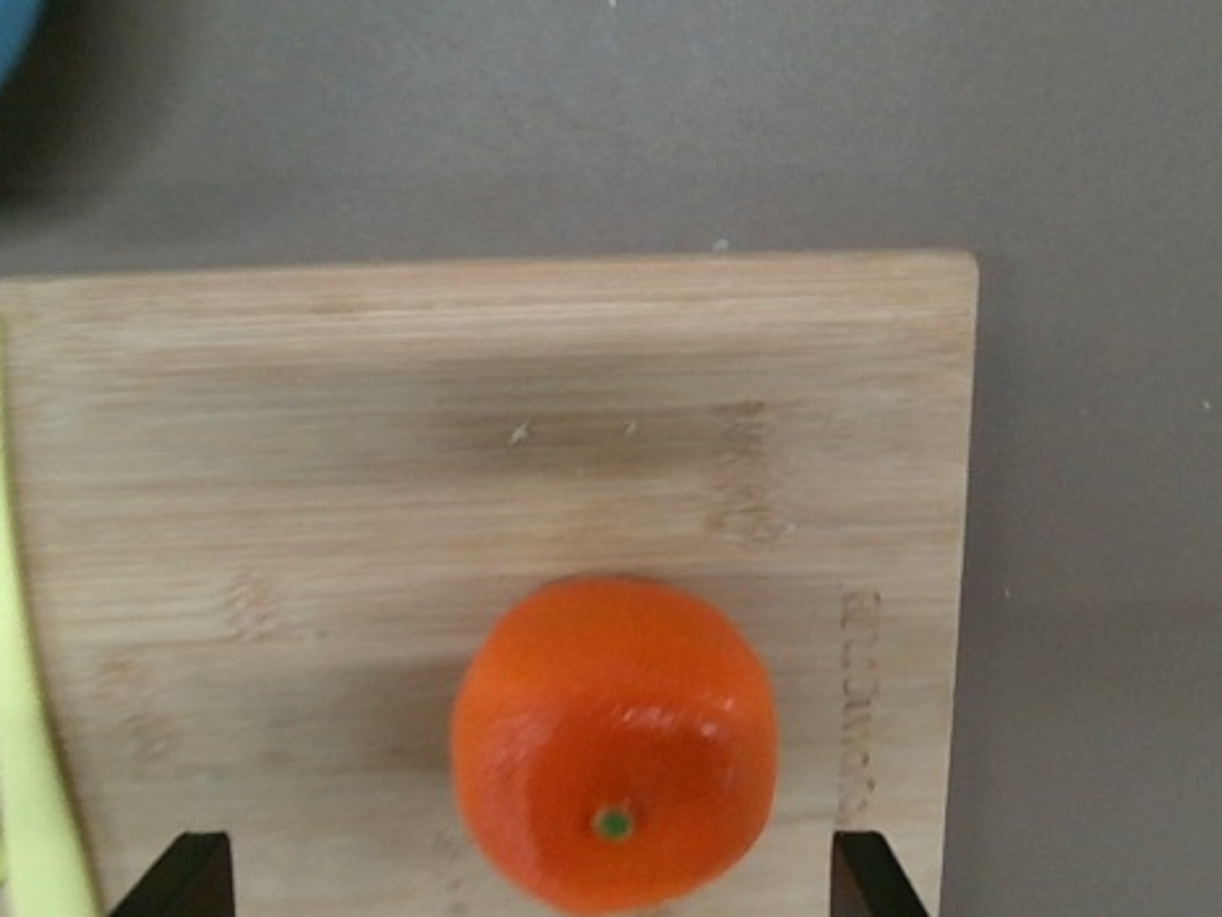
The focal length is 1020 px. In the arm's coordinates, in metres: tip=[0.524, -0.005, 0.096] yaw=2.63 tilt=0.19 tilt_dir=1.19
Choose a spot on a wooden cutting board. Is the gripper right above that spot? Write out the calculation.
Wooden cutting board: pixel (296, 479)
Spot straight below the gripper: (542, 717)
Error right in the picture ~ -0.059 m
Error up in the picture ~ 0.038 m
Picture right, in the arm's axes = (cos(yaw), sin(yaw)) = (cos(2.63), sin(2.63)) = (-0.872, 0.490)
Picture up, in the arm's axes = (-sin(yaw), cos(yaw)) = (-0.490, -0.872)
Move = error right * picture right + error up * picture up = -0.059 * (-0.872, 0.490) + 0.038 * (-0.490, -0.872) = (0.033, -0.062) m
Target = tip + move = (0.524, -0.005) + (0.033, -0.062) = (0.557, -0.067) m
Distance to move = sqrt(0.033**2 + (-0.062)**2) = 0.070 m
Lined up (within 0.02 m)? 0.070 >= 0.02, so no
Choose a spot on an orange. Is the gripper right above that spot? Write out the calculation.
Orange: pixel (617, 709)
Spot straight below the gripper: (542, 717)
Error right in the picture ~ 0.015 m
Error up in the picture ~ 0.002 m
Picture right, in the arm's axes = (cos(yaw), sin(yaw)) = (cos(2.63), sin(2.63)) = (-0.872, 0.490)
Picture up, in the arm's axes = (-sin(yaw), cos(yaw)) = (-0.490, -0.872)
Move = error right * picture right + error up * picture up = 0.015 * (-0.872, 0.490) + 0.002 * (-0.490, -0.872) = (-0.014, 0.006) m
Target = tip + move = (0.524, -0.005) + (-0.014, 0.006) = (0.510, 0.001) m
Distance to move = sqrt((-0.014)**2 + 0.006**2) = 0.015 m
Lined up (within 0.02 m)? 0.015 < 0.02, so yes
